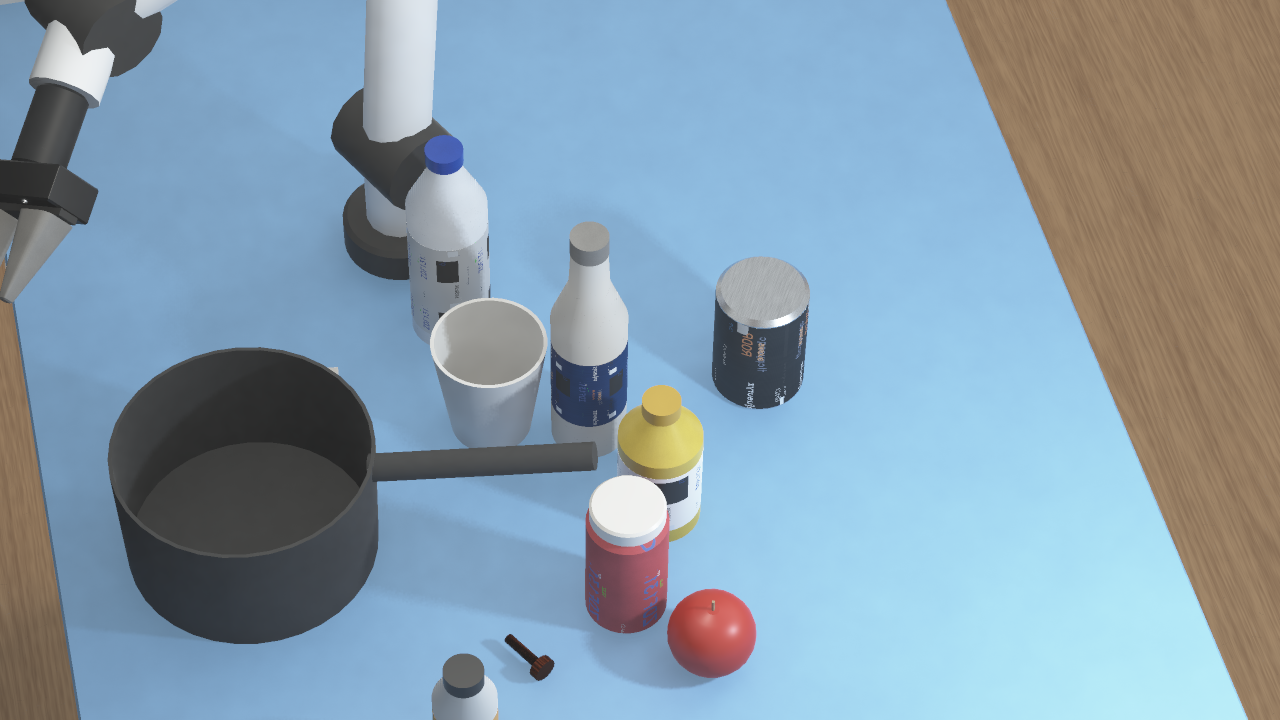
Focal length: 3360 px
<question>Depth of the cup at pixel x=489, y=369 from the viewer?
[1] 80 cm
[2] 146 cm
[3] 268 cm</question>
<answer>3</answer>
<question>Tell me how far into the scene the jar at pixel x=626, y=554 sits, measured from the camera.
[1] 414 cm
[2] 247 cm</question>
<answer>2</answer>
<question>Looking at this photo, is the bottle at pixel x=665, y=453 or point x=122, y=79 farther from where the picture was taken?
[1] the bottle at pixel x=665, y=453
[2] point x=122, y=79</question>
<answer>2</answer>
<question>What's the z-distance of point x=677, y=665 from the camera?
[1] 456 cm
[2] 253 cm</question>
<answer>2</answer>
<question>Let me know the depth of the pot at pixel x=267, y=488.
[1] 263 cm
[2] 556 cm
[3] 124 cm</question>
<answer>1</answer>
<question>i need the depth for point x=768, y=315
[1] 468 cm
[2] 261 cm</question>
<answer>2</answer>
<question>Could you estimate how far point x=1106, y=354 is from the camera?
[1] 237 cm
[2] 392 cm
[3] 143 cm
[4] 86 cm</question>
<answer>2</answer>
